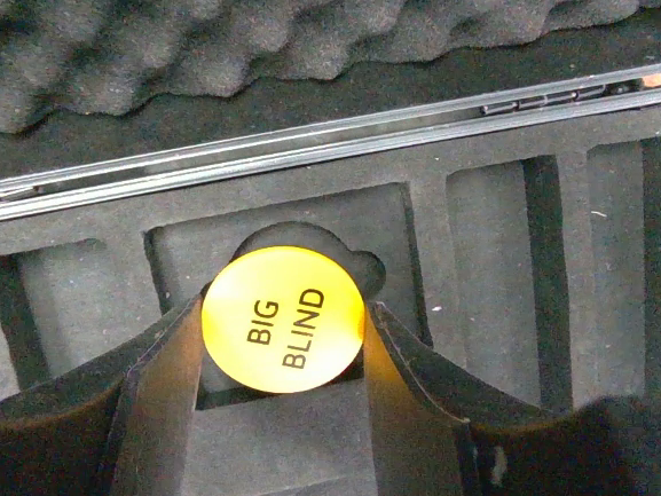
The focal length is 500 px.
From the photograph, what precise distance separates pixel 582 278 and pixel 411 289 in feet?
0.203

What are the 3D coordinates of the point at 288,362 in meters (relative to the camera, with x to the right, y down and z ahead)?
(-0.013, 0.034, 0.147)

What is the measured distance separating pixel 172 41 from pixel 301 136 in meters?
0.046

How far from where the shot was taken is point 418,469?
2.92 inches

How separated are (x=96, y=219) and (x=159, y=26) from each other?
62mm

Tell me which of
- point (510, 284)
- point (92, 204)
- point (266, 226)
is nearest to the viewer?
point (92, 204)

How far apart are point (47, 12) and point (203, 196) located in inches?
2.55

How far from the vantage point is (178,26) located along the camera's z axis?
0.135 m

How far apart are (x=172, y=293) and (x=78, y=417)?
0.372ft

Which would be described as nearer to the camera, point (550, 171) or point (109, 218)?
point (109, 218)

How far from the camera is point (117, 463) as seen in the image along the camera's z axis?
0.243ft

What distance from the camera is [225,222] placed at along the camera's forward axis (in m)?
0.172

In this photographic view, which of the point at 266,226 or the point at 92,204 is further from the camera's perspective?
the point at 266,226

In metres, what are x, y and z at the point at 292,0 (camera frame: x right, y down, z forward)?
(-0.011, -0.068, 0.136)

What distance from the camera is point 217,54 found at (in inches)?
5.66

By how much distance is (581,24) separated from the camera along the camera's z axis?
16.8 centimetres

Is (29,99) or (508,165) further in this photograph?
(508,165)

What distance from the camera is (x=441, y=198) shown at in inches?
6.75

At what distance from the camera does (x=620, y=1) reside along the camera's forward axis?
0.163m

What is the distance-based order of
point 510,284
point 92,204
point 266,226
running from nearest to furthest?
point 92,204, point 266,226, point 510,284

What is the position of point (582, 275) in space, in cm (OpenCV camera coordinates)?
(9.1, 1.0, 18.6)

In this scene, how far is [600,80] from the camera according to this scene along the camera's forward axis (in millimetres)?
168

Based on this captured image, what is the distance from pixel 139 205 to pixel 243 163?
0.036 metres
